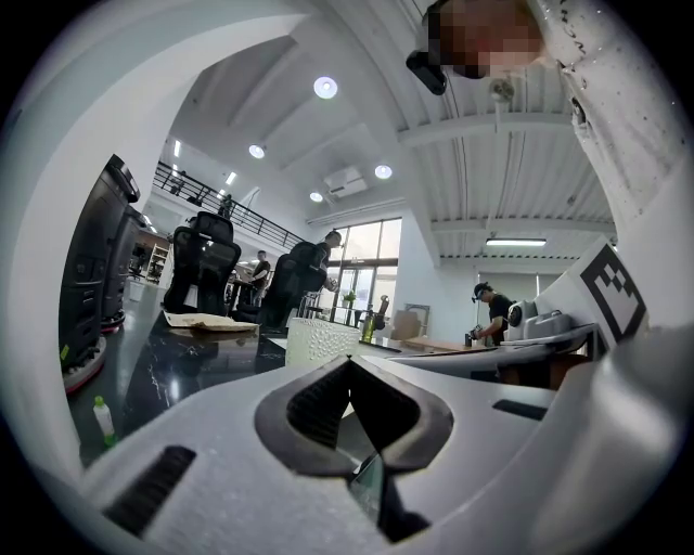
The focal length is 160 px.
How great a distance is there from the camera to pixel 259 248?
4861 millimetres

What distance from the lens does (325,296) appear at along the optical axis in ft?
17.65

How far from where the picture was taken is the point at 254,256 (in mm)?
5010
